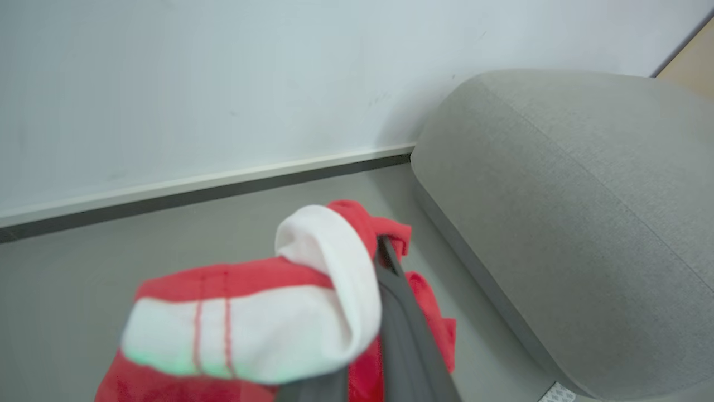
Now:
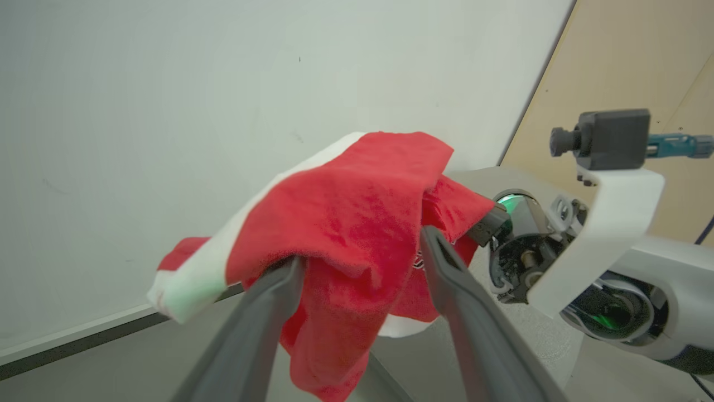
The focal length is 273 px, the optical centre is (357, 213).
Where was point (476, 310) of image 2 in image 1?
on the gripper
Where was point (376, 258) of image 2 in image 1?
moved
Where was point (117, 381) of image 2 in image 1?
[217, 234]
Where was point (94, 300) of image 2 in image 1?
[193, 147]
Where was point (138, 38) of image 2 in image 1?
out of view
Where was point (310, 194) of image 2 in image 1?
moved
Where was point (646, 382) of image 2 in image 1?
out of view
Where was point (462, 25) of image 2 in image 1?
out of view
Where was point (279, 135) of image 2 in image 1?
out of view
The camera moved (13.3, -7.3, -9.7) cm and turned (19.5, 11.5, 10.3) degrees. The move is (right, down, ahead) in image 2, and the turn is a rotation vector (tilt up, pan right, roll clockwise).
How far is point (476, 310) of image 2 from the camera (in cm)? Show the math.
In image 1: it moves with the camera, so can't triangulate
Depth by eye: about 6.9 cm
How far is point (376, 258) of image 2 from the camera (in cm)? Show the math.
In image 1: it moved, so can't triangulate
Depth by eye: about 10.4 cm
